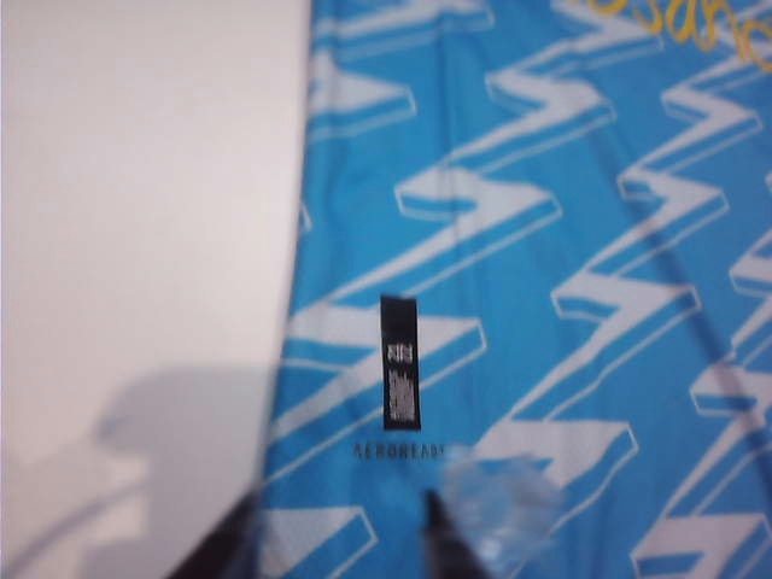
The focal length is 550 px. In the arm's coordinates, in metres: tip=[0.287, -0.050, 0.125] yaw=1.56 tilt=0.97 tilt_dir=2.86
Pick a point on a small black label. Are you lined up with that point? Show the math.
Small black label: pixel (401, 362)
Going straight down, the gripper lands at: (252, 518)
Error right in the image ≈ 0.049 m
Error up in the image ≈ 0.058 m
Image right, in the arm's axes = (cos(yaw), sin(yaw)) = (cos(1.56), sin(1.56)) = (0.011, 1.000)
Image up, in the arm's axes = (-sin(yaw), cos(yaw)) = (-1.000, 0.011)
Move = error right × image right + error up × image up = 0.049 × (0.011, 1.000) + 0.058 × (-1.000, 0.011) = (-0.057, 0.050) m
New position = tip + move = (0.287, -0.050) + (-0.057, 0.050) = (0.230, 0.000) m
Length of the move = √((-0.057)² + 0.050²) = 0.076 m
Lined up (within 0.02 m)? 0.076 ≥ 0.02, so no
